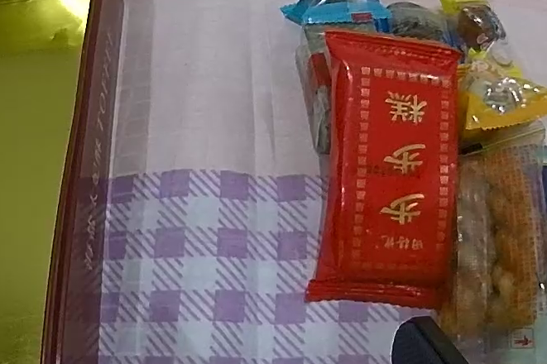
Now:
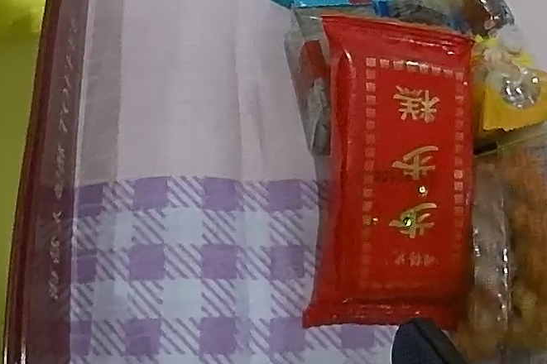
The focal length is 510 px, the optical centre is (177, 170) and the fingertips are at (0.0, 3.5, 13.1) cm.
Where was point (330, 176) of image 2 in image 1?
[331, 171]
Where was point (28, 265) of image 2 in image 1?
[68, 245]
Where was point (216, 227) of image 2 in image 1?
[230, 214]
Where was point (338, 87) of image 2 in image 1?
[337, 93]
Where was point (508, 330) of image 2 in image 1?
[488, 307]
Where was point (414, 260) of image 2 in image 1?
[402, 243]
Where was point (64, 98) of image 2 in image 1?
[101, 102]
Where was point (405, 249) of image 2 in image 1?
[395, 234]
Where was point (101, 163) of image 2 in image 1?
[131, 159]
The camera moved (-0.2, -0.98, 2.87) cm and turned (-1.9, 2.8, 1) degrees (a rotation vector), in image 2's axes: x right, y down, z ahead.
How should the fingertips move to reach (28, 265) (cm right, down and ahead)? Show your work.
In image 1: (68, 245)
Lens distortion: too large to triangulate
Depth ≈ 13.6 cm
Right of the camera ≈ -4.2 cm
Down from the camera ≈ 2.6 cm
Offset = (right, down, depth) - fingertips = (-4.2, 2.6, 13.6) - (0.0, 3.5, 13.1) = (-4.2, -0.9, 0.5) cm
Between the fingers? maybe
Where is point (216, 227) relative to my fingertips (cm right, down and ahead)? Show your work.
In image 1: (230, 214)
Lens distortion: small
Corrected for the turn = (230, 214) rotated by (1.9, -2.8, -1) degrees = (205, 196)
Shift in y = 196 - 227 = -31 px
Pixels from centre = 196 - 170 = 26 px
Depth = (focal length * move down - pixels from centre * move ahead) / shift = (510 * (-0.98) - 26 * 2.87) / (-31) = (-499.8 - 74.62) / (-31) = -574.42 / (-31) = 18.5 cm
Right of the camera = (x - centre x) * depth / focal length = (216 - 177) * 18.5 / 510 = 1.4 cm
Down from the camera = (y - centre y) * depth / focal length = (227 - 170) * 18.5 / 510 = 2.1 cm
Offset = (right, down, depth) - fingertips = (1.4, 2.1, 18.5) - (0.0, 3.5, 13.1) = (1.4, -1.4, 5.4) cm
Between the fingers? no
